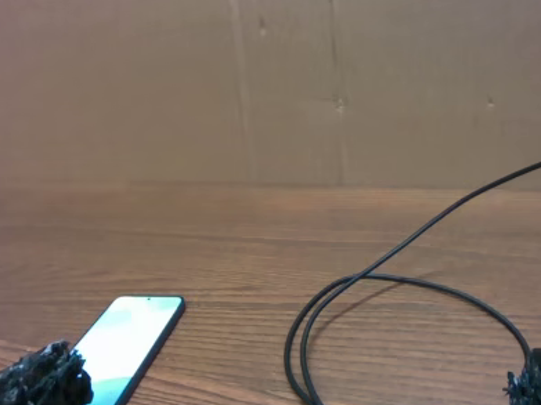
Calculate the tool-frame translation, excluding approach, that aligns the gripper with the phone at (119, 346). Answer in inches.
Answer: Left: 6.2 in and down: 7.6 in.
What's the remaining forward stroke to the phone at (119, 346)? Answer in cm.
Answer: Approx. 22.0 cm.
